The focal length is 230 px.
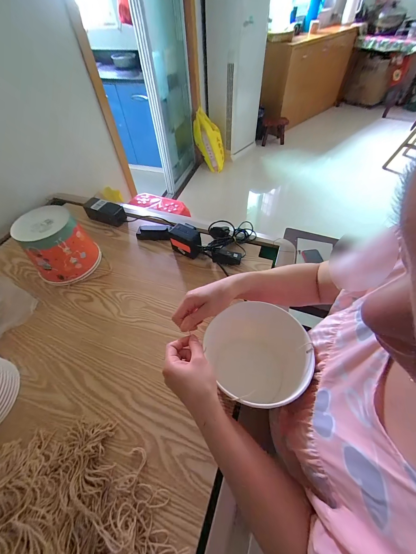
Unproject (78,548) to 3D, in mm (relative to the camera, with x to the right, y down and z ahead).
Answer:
(-167, 353, 298)

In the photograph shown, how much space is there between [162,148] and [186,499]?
214.1 cm

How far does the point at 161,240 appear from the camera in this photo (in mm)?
685

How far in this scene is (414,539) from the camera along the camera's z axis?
16.2 centimetres

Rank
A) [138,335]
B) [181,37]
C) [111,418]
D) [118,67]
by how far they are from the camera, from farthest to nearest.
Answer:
[118,67], [181,37], [138,335], [111,418]

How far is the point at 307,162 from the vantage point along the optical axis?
2441 millimetres

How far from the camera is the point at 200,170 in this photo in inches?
89.08

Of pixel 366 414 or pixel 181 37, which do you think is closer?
pixel 366 414

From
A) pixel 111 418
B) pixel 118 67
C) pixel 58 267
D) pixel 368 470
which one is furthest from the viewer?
pixel 118 67

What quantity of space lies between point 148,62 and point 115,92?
0.578 metres

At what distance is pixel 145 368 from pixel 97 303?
217mm

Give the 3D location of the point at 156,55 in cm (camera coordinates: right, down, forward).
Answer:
(-33.6, -145.4, 150.7)

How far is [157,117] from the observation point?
71.65 inches

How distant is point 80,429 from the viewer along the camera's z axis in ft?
1.311

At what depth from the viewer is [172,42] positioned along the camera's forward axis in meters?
1.566

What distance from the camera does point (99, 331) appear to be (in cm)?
51.9

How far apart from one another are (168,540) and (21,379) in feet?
1.240

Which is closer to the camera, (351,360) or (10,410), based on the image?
(351,360)

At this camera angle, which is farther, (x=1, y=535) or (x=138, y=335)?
(x=138, y=335)

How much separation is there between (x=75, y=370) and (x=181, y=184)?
6.490ft

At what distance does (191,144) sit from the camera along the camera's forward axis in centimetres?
208.3

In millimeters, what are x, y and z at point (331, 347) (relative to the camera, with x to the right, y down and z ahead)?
(173, 99, 323)

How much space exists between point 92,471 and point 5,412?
0.687 ft
